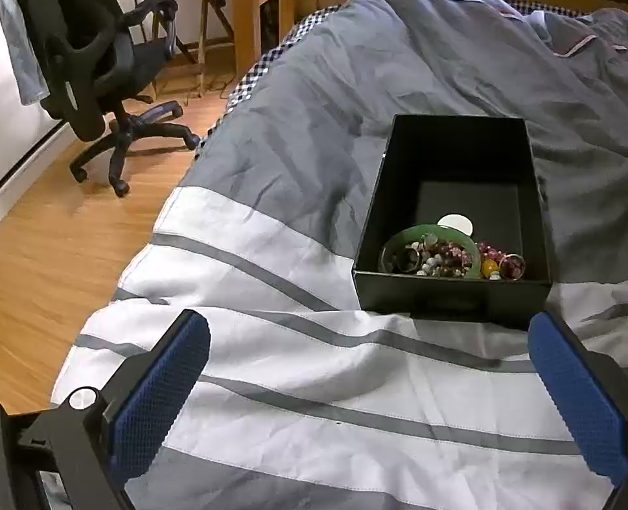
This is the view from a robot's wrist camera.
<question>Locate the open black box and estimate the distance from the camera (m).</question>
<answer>(457, 215), 0.319 m</answer>
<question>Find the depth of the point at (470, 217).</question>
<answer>0.320 m</answer>
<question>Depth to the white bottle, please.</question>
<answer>not found</answer>
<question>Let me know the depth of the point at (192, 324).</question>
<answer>0.106 m</answer>
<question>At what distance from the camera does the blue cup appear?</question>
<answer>blue cup not found</answer>
